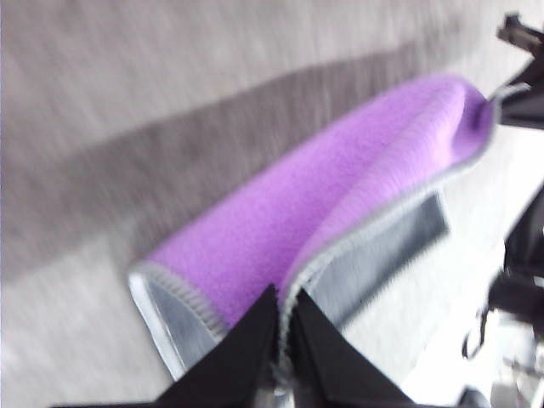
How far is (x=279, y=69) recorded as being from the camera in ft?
0.58

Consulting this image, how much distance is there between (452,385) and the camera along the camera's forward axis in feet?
1.70

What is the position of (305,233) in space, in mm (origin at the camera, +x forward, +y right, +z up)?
(146, 9, -11)

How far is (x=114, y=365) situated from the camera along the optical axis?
5.83 inches

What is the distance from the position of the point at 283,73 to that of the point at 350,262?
0.13 metres

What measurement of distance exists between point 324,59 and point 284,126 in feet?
0.14

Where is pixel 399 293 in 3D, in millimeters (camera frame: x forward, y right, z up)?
(330, 99, -77)

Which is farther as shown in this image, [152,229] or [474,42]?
[474,42]

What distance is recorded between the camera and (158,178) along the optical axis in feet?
0.47

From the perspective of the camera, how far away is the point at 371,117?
20.6 cm

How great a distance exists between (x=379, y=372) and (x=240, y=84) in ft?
0.41

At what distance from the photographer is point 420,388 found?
16.80 inches

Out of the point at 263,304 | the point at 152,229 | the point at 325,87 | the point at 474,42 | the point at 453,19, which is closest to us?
the point at 263,304

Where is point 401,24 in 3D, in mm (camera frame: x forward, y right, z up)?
(240, 73, 111)

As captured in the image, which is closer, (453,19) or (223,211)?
(223,211)

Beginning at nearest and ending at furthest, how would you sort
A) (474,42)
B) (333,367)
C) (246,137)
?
(333,367), (246,137), (474,42)

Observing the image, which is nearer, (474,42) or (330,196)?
(330,196)

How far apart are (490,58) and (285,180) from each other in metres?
0.30

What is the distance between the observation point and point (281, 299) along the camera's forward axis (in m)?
0.11

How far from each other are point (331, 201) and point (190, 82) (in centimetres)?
7.2

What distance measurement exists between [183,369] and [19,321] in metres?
0.07

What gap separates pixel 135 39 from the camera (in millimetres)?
129

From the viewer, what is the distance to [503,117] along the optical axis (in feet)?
0.75
